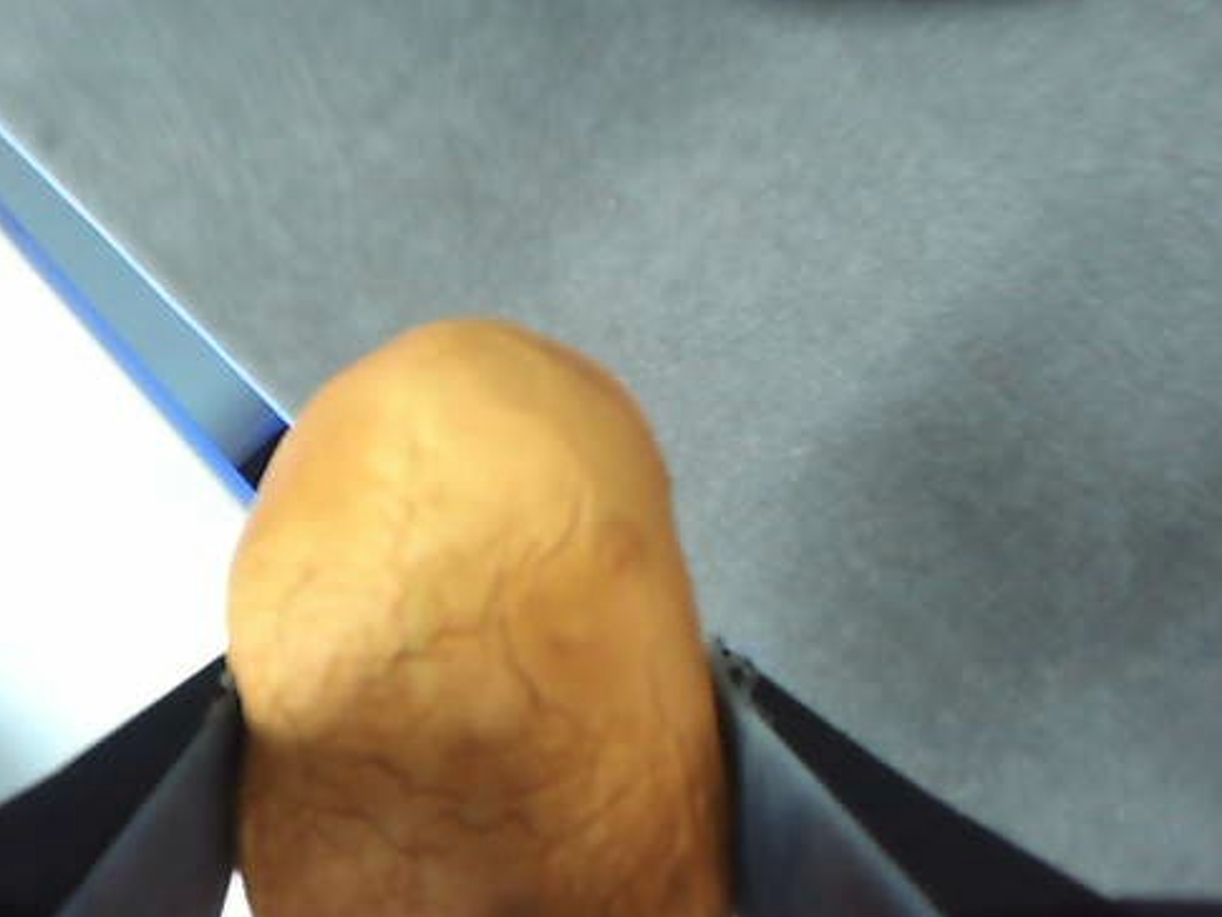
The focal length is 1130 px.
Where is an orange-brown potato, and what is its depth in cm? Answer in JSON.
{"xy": [487, 782], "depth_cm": 10.1}
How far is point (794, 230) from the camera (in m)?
0.305
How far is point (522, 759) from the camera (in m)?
0.102
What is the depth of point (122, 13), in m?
0.350
